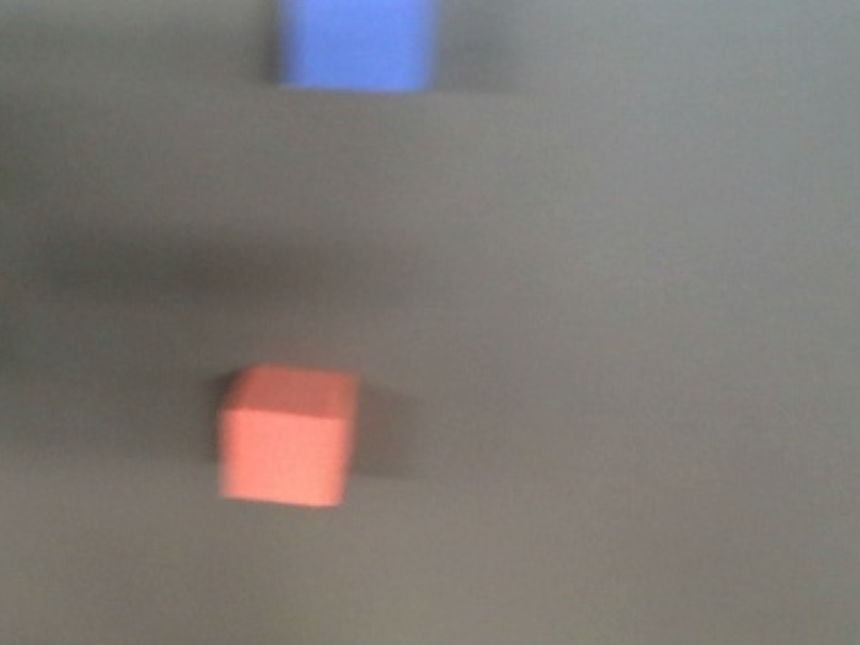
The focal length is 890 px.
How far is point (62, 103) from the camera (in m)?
0.492
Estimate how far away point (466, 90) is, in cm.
46.5
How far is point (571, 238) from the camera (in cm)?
49.6
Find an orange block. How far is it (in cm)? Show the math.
Position in the image: (286, 420)
Opposite edges: (279, 503), (292, 367)
Apparent size = sqrt((292 - 279)**2 + (503 - 367)**2) = 137 px
Real size ~ 8.4 cm
Depth = focal length * real size / apparent size = 890 * 8.4 / 137 = 54.6 cm
